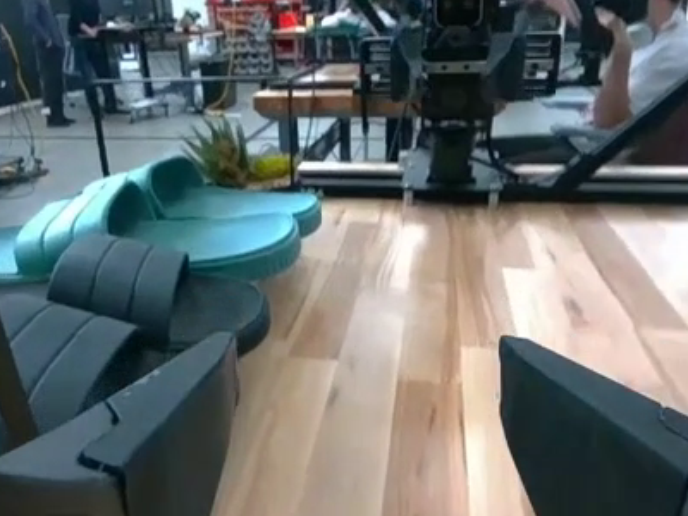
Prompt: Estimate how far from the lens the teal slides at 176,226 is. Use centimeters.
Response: 46.8 centimetres

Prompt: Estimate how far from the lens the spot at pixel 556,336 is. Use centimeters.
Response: 43.9 centimetres

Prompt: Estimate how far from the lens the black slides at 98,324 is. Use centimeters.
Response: 27.4 centimetres

